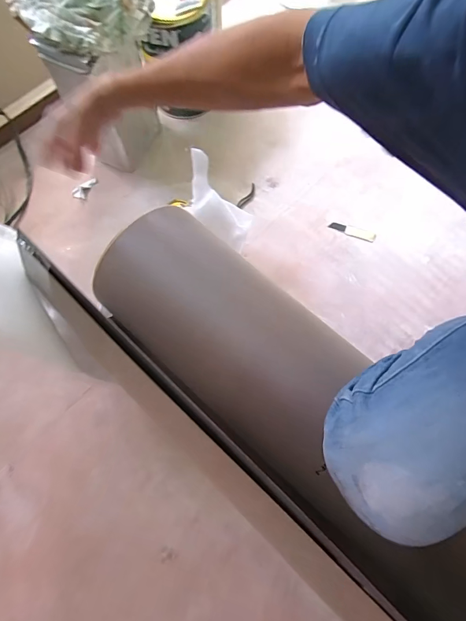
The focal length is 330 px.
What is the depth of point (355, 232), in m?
0.721
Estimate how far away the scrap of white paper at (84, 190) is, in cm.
75.1
